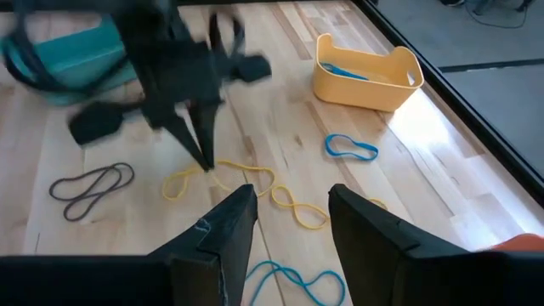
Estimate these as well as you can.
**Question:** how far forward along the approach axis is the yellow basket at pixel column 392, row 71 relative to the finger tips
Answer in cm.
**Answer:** Approximately 37.6 centimeters

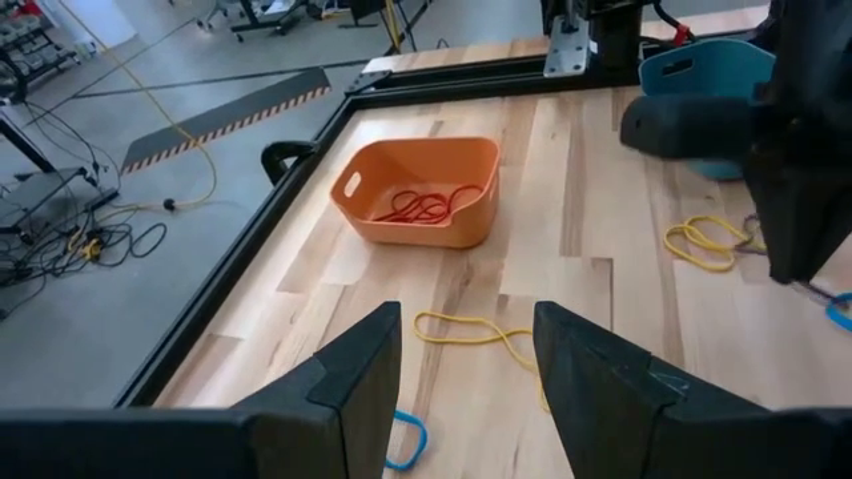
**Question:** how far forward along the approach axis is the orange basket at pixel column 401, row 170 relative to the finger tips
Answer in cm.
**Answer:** Approximately 37.1 centimeters

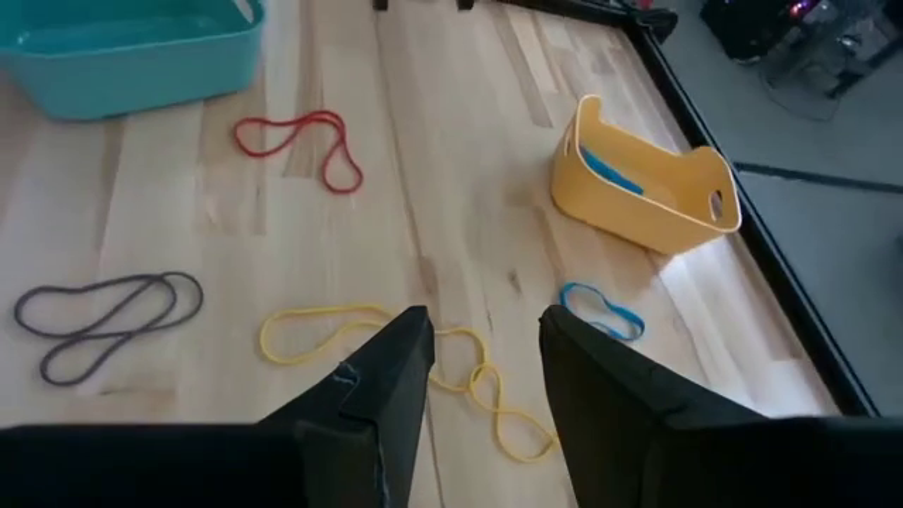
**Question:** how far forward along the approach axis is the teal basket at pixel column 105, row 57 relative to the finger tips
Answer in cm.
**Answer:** Approximately 18.5 centimeters

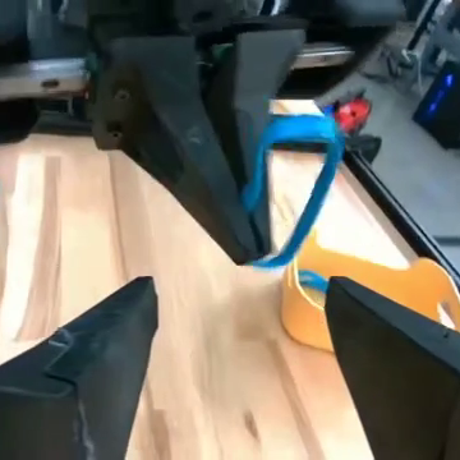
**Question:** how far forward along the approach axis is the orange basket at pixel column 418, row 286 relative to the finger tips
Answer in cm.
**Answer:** Approximately 26.1 centimeters

